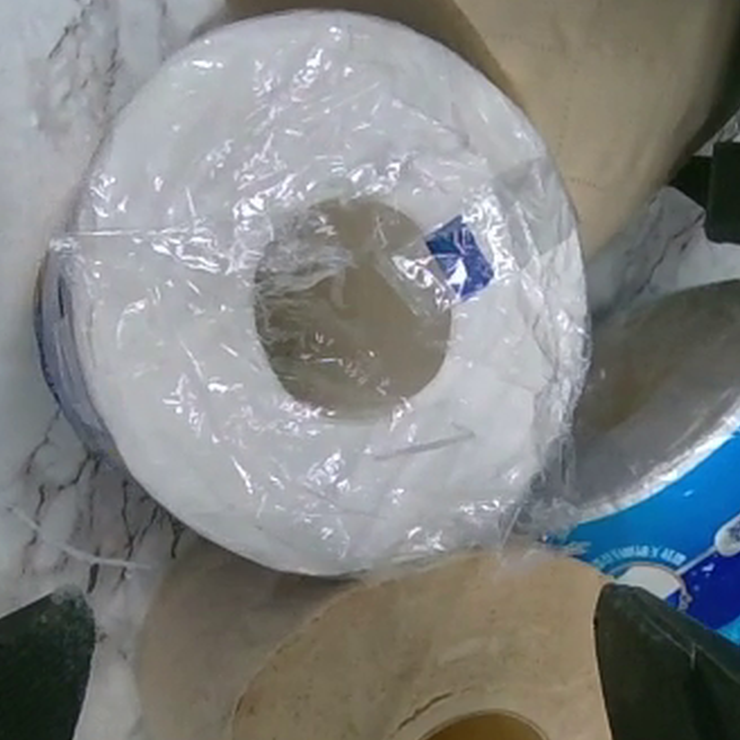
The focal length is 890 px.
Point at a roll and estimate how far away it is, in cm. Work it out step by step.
Position in the image: (316, 321)
Edges: (210, 538), (452, 54)
Span in the image = sqrt((452 - 210)^2 + (538 - 54)^2) = 541 px
True span ≈ 10.0 cm
Depth = focal length * true span / span in the image = 890 * 10.0 / 541 = 16.5 cm
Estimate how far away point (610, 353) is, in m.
0.270
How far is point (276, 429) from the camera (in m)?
0.157
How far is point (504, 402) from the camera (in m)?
0.172
